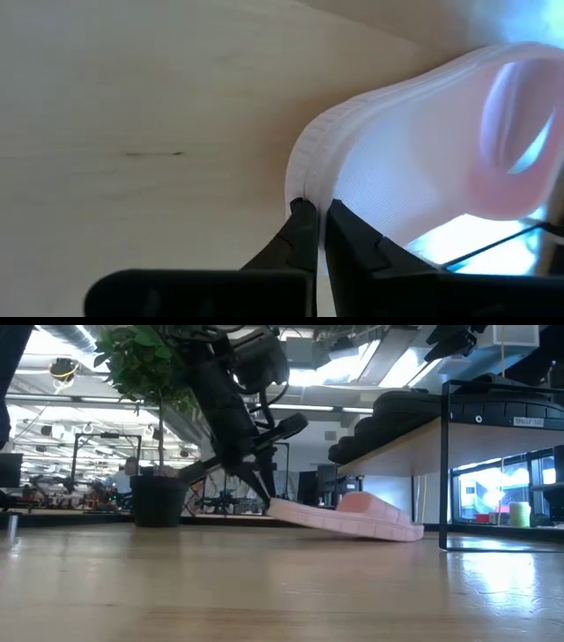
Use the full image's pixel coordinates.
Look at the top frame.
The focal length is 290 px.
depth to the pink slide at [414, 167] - 18 centimeters
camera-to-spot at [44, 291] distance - 11 centimeters
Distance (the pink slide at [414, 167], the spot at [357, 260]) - 14 centimeters
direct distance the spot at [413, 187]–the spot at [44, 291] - 20 centimeters
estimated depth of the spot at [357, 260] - 6 centimeters
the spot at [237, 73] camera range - 13 centimeters
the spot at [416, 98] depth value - 17 centimeters
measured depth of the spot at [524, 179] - 22 centimeters
